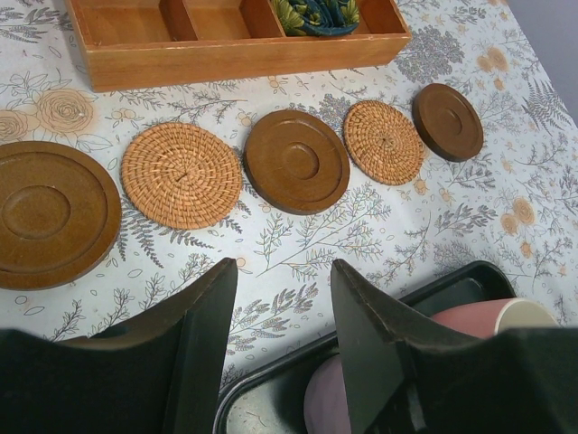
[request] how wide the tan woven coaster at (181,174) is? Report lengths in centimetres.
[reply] I'd estimate 9.7 centimetres.
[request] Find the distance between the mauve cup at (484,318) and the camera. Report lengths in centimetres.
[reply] Approximately 25.8 centimetres.
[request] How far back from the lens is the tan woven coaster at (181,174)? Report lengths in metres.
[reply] It's roughly 0.297 metres from the lens.
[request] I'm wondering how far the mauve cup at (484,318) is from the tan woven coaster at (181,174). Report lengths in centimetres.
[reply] approx 26.4 centimetres
